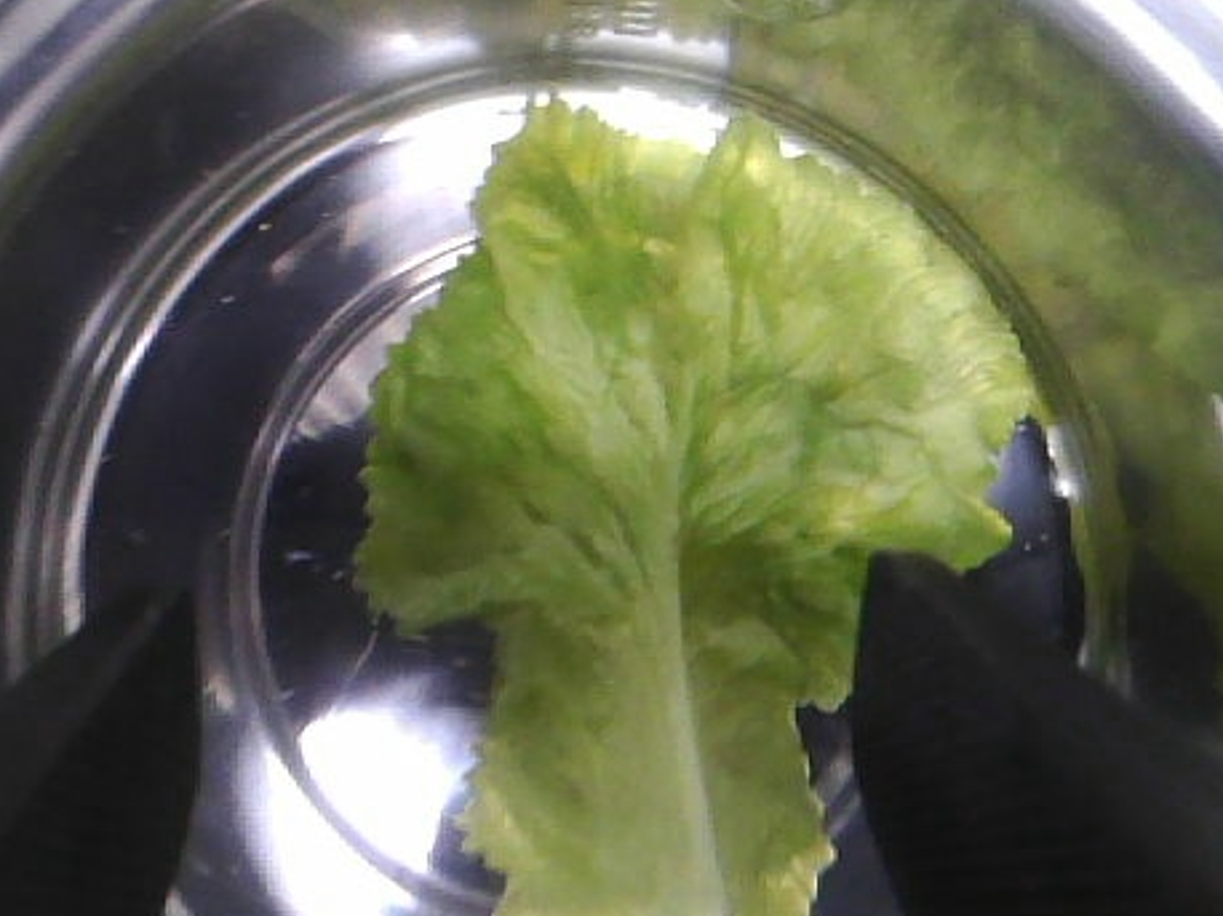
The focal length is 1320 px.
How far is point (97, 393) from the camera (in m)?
0.237
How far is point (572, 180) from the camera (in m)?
0.250
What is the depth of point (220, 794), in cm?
24.4
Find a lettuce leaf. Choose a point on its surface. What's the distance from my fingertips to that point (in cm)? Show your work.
Where the fingertips would meet: pixel (521, 652), depth ≈ 12.0 cm
Lettuce leaf: pixel (700, 380), depth ≈ 24.1 cm
Ahead = object depth - fingertip depth = 24.1 - 12.0 = 12.1 cm
Right of the fingertips ≈ 3.3 cm
Down from the fingertips ≈ -2.0 cm
Distance = √(ahead² + right² + down²) = √(12.1² + 3.3² + (-2.0)²) = 12.7 cm
